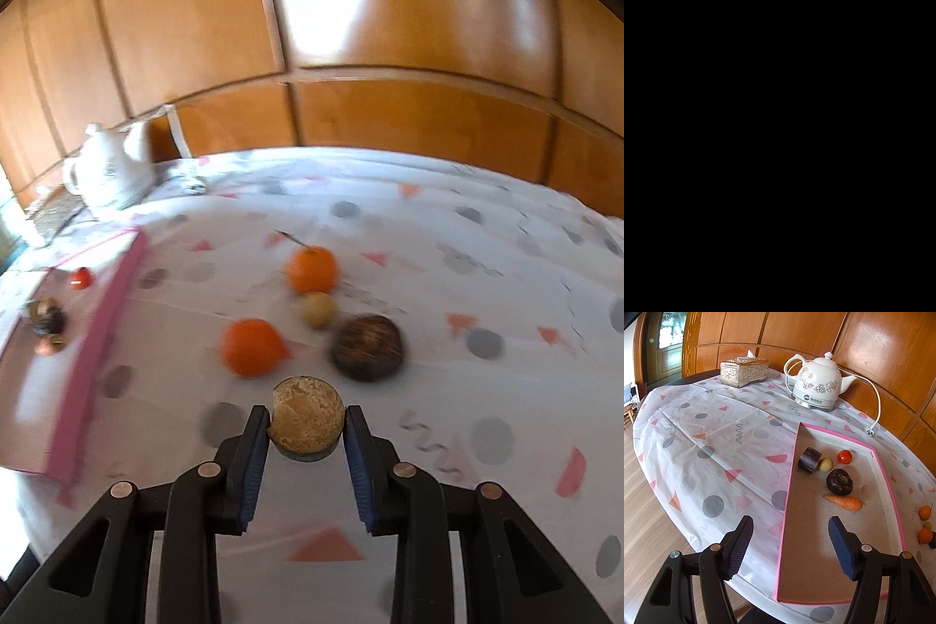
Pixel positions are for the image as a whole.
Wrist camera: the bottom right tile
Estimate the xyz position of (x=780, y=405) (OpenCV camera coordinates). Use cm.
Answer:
(-0.1, -17.4, 38.6)

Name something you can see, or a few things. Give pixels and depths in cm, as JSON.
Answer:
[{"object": "red tomato", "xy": [845, 457], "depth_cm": 25.1}, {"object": "pink-rimmed tray", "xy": [886, 486], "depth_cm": 21.9}, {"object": "white kettle", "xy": [816, 383], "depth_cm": 36.0}, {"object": "carrot", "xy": [844, 502], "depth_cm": 19.0}, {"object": "tissue box", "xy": [744, 372], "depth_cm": 42.7}, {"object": "dark cylinder", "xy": [810, 462], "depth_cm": 21.2}]

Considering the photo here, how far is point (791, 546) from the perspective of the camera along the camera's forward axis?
0.496 feet

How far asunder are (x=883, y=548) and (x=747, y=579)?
0.654 feet

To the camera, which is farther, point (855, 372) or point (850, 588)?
point (855, 372)

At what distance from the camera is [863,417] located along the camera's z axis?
44.2 centimetres

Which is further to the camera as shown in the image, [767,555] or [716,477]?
[716,477]

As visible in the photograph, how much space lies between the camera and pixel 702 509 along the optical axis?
0.166 metres

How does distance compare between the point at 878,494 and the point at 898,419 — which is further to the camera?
the point at 898,419

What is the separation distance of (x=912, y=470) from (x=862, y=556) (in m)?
0.442

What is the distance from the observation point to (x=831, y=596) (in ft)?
0.366

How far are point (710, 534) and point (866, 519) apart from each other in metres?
0.226

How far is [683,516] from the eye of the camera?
0.564 feet

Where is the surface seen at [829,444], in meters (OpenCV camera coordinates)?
(0.104, -0.052, 0.300)

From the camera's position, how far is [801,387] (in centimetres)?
39.5

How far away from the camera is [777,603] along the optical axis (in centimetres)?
11.6

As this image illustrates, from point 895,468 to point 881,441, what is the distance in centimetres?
12.0

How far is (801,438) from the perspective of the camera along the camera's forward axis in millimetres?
291
